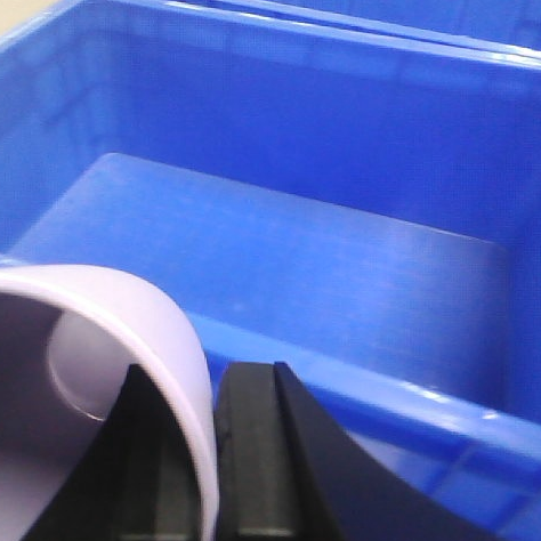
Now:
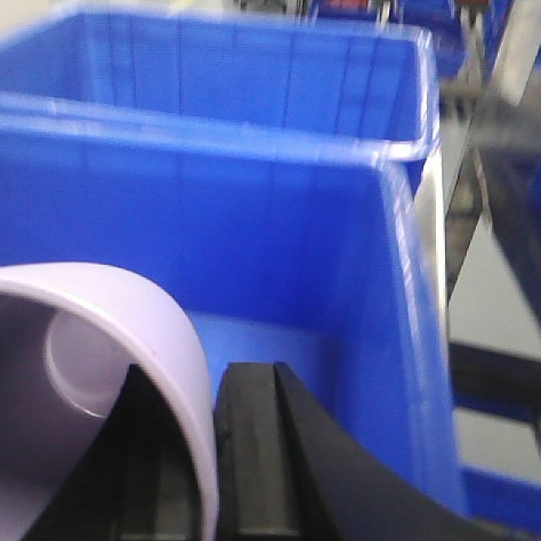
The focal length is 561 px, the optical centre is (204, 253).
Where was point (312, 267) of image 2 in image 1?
[505, 174]
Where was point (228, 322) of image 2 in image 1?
[405, 220]
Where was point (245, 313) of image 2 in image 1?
[424, 213]
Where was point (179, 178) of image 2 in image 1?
[397, 79]
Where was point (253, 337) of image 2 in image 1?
[430, 235]
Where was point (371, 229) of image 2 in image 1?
out of view
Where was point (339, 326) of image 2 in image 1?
[520, 232]
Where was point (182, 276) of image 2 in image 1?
[372, 173]
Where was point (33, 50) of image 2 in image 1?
out of view
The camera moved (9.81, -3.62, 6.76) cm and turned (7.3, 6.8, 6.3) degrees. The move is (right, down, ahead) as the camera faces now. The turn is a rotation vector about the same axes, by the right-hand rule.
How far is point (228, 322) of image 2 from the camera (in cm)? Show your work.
Match in image 1: (405, 220)
Lens distortion: small
With the camera's turn undone = (405, 220) rotated by (-7.3, -6.8, -6.3) degrees = (332, 274)
Parallax in x = 332 - 228 = 104 px
Pixels from centre = 332 - 204 = 128 px
Depth = (focal length * move right - pixels from centre * move ahead) / parallax = (561 * 9.81 - 128 * 6.76) / 104 = (5503.41 - 865.28) / 104 = 4638.13 / 104 = 44.6 cm
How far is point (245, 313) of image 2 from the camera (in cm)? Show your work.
Match in image 1: (424, 213)
Lens distortion: small
With the camera's turn undone = (424, 213) rotated by (-7.3, -6.8, -6.3) degrees = (348, 265)
Parallax in x = 348 - 245 = 103 px
Pixels from centre = 348 - 204 = 144 px
Depth = (focal length * move right - pixels from centre * move ahead) / parallax = (561 * 9.81 - 144 * 6.76) / 103 = (5503.41 - 973.44) / 103 = 4529.97 / 103 = 44.0 cm
